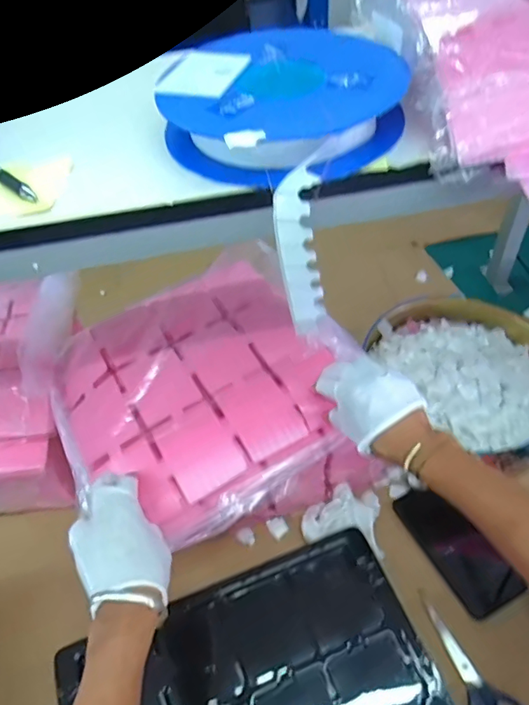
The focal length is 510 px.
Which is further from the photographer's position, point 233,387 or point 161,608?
point 233,387

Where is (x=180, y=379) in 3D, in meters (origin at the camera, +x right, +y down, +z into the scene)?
(-0.102, 0.033, 0.620)

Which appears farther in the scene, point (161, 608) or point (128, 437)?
point (128, 437)

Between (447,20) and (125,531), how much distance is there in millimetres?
494

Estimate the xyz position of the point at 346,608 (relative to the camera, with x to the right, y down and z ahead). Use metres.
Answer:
(0.093, 0.290, 0.575)

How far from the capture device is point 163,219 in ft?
1.341

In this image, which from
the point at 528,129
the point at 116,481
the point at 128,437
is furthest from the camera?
the point at 128,437

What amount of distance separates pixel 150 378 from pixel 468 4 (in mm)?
481

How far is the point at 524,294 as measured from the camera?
96.6 centimetres

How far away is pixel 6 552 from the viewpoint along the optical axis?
725mm

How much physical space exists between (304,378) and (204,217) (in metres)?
0.264

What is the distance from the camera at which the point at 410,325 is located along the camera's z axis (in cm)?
86.1

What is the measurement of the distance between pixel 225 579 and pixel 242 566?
27mm

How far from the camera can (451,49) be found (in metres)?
0.375

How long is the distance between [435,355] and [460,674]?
1.401 ft

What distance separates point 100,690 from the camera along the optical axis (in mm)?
363

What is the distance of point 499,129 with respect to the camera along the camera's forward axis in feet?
1.188

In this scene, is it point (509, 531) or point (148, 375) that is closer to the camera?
point (509, 531)

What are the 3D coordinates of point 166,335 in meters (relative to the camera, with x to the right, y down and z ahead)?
(-0.127, -0.023, 0.664)

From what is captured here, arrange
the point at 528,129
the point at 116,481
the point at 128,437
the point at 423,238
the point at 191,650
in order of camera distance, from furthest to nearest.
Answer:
the point at 423,238 → the point at 191,650 → the point at 128,437 → the point at 116,481 → the point at 528,129

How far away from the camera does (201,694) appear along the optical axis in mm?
641

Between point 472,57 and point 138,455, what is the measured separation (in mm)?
481

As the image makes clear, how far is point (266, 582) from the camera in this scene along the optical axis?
0.603 meters
